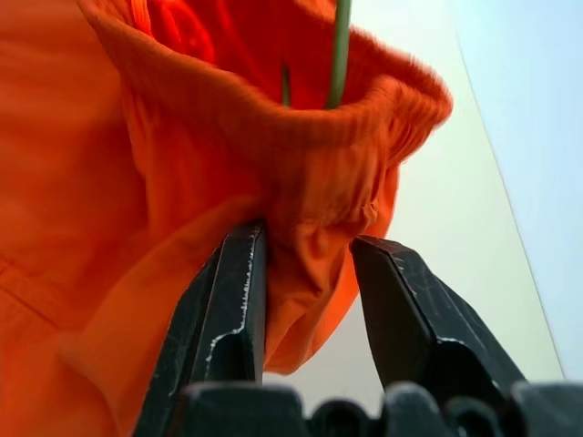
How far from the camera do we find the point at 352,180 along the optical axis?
0.083 meters

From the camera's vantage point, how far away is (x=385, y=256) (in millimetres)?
77

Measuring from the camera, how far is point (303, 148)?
0.243 feet

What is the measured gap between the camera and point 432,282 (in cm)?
7.0

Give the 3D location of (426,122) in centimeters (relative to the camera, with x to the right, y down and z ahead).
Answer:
(3.5, -2.4, 9.0)

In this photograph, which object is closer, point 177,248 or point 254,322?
point 254,322

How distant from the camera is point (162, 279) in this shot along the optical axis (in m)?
0.106

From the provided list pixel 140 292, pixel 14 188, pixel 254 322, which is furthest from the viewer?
pixel 14 188

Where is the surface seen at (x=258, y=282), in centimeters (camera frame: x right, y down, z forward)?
(-0.6, 1.3, 7.2)

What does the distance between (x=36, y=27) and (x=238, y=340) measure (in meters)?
0.221

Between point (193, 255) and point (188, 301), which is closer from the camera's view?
point (188, 301)

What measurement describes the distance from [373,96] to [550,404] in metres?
0.062

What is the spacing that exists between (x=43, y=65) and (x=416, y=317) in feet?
0.703

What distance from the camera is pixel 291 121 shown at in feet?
0.229

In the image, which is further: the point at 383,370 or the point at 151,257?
the point at 151,257

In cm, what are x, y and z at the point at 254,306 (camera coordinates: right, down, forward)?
(-0.6, 1.6, 6.5)

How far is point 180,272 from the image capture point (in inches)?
4.19

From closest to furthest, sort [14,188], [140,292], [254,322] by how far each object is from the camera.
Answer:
[254,322]
[140,292]
[14,188]

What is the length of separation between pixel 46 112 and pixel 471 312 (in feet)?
0.641

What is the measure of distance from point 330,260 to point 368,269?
1.5cm

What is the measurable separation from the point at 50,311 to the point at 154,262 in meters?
0.053

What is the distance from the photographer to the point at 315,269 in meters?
0.091

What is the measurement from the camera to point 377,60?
0.094m
